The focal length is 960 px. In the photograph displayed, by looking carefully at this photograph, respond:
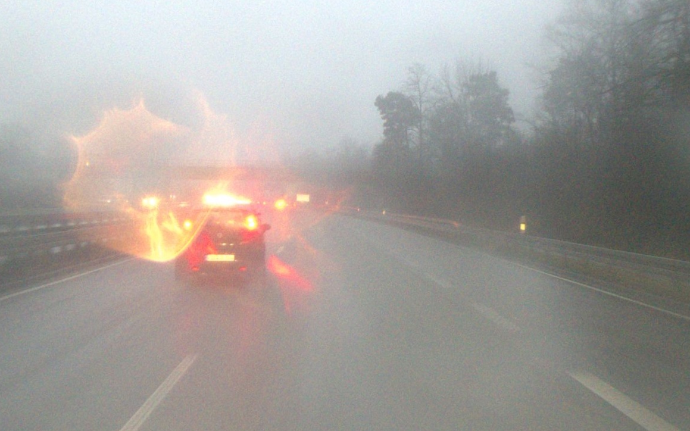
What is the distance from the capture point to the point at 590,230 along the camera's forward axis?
45542 millimetres

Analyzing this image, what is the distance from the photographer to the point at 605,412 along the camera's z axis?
7282 mm

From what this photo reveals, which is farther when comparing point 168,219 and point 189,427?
point 168,219

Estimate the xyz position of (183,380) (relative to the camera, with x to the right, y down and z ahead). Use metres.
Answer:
(-1.39, 1.35, 8.29)

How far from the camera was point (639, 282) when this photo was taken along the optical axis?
1970 cm

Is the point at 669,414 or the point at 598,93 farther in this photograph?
the point at 598,93

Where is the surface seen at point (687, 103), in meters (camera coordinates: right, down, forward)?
(12.74, -3.97, 35.64)

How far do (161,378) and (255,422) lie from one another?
1747 millimetres

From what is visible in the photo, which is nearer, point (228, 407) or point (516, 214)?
point (228, 407)

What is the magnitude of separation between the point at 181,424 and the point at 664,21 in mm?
37317

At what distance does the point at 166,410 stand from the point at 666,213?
31776 millimetres

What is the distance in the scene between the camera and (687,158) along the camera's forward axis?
1383 inches

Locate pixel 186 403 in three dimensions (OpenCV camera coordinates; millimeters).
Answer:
(-1217, 1375, 7417)

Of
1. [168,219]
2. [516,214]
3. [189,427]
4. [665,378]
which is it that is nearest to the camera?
[189,427]

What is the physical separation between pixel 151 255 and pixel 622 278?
10.5 m

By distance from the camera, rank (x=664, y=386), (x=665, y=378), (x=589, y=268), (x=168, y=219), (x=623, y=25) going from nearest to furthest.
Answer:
(x=664, y=386) < (x=665, y=378) < (x=168, y=219) < (x=589, y=268) < (x=623, y=25)

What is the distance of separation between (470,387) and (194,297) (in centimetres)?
886

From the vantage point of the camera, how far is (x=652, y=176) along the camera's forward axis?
119ft

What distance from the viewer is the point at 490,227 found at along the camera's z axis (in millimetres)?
30927

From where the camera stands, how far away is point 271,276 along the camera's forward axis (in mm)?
16370

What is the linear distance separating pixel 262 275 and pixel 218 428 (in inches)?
383

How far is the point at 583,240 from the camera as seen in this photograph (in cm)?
4616

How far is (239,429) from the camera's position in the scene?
669 centimetres
